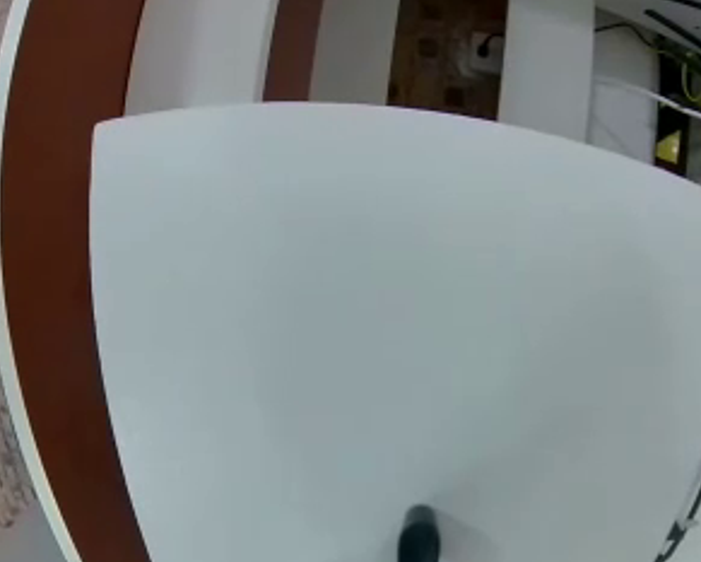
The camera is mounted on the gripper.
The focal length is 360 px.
**Question:** From this vantage point, how far off is the surface at x=591, y=141, in mm? No need to be exact. Format: JSON
**Answer:** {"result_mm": 620}

**Question:** What is the depth value of the surface at x=694, y=126, in mm? No need to be exact. Format: JSON
**Answer:** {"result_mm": 571}

**Question:** How far into the scene is the surface at x=85, y=401, counting from the camera, in mm? No need to be exact. Format: JSON
**Answer:** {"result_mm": 168}

**Question:** Judging from the image, how far is the surface at x=85, y=401 from the surface at x=184, y=102, in mm? No need to be exact. Format: JSON
**Answer:** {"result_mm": 159}

